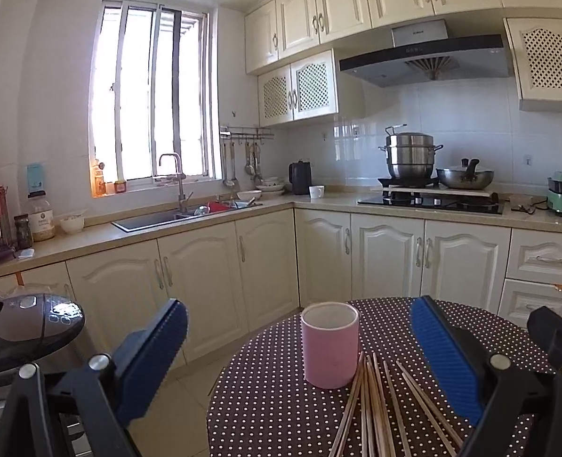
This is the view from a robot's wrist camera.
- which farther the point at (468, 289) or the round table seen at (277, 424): the point at (468, 289)
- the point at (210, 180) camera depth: 1.8 m
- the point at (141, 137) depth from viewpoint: 1.6 m
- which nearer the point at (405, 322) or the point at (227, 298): the point at (405, 322)
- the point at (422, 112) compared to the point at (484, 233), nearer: the point at (484, 233)
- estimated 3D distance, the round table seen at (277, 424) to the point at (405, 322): 0.3 m
